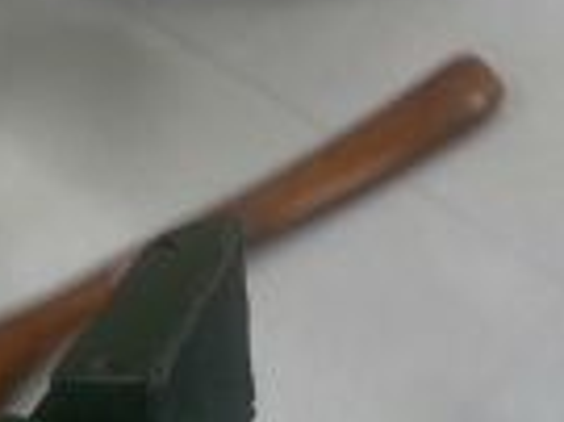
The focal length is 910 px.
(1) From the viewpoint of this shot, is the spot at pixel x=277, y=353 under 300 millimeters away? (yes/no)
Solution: yes
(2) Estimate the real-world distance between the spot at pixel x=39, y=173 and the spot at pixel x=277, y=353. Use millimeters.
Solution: It's about 78 millimeters.
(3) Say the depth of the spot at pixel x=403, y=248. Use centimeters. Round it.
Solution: It's 18 centimeters away.
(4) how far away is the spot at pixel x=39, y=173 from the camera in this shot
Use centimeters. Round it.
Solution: Roughly 22 centimeters.
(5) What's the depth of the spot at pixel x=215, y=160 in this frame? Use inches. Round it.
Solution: 8 inches.
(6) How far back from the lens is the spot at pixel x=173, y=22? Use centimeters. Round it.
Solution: Depth: 23 centimeters.
